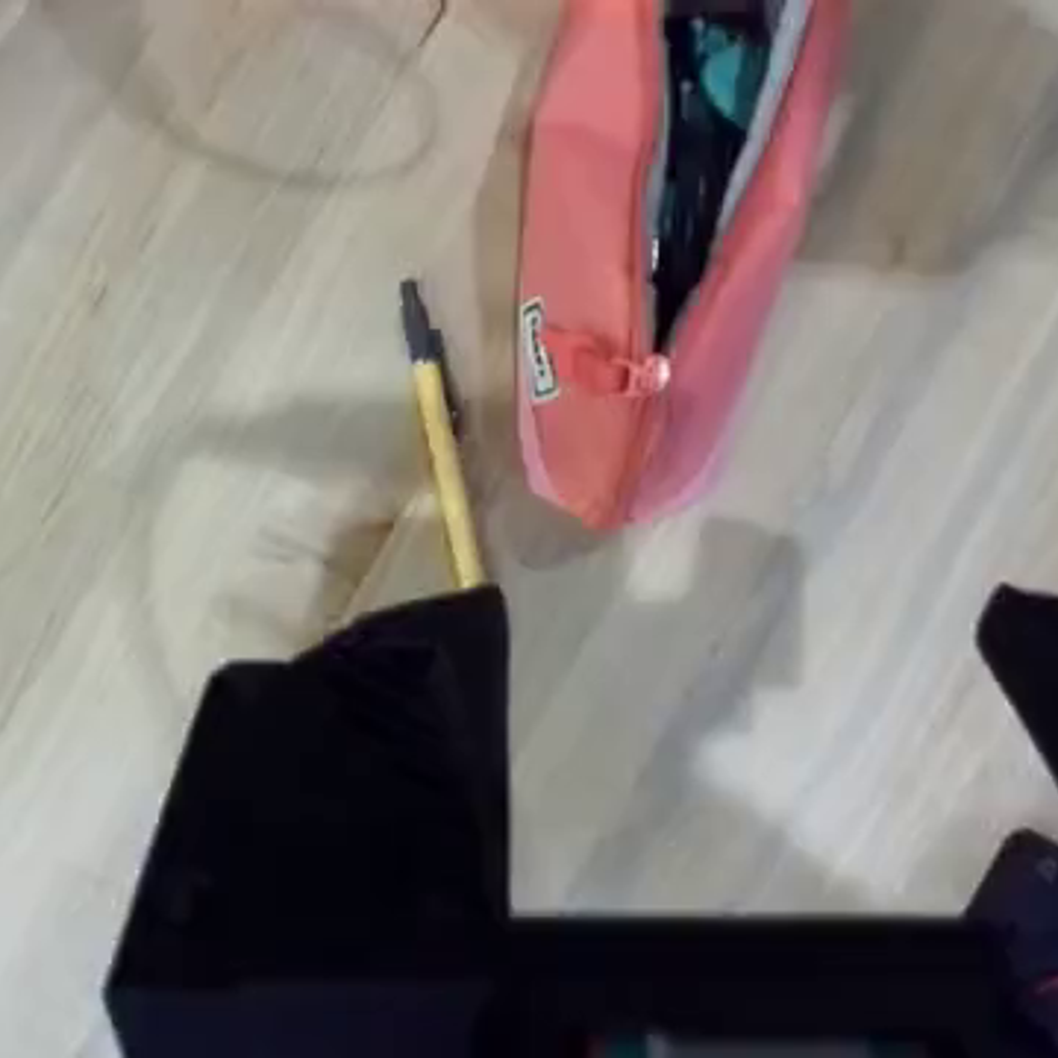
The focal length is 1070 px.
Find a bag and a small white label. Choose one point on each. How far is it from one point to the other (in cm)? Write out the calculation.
Bag: pixel (683, 177), depth ~ 40.9 cm
Small white label: pixel (542, 368), depth ~ 39.4 cm
Difference across the image ~ 9.3 cm
Depth difference = 40.9 - 39.4 = 1.5 cm
Total distance = sqrt(difference across the image**2 + depth difference**2) = sqrt(9.3**2 + 1.5**2) = 9.4 cm
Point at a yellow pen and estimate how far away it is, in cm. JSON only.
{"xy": [424, 336], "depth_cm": 42.4}
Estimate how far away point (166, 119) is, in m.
0.425
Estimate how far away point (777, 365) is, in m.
0.442
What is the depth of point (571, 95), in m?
0.369
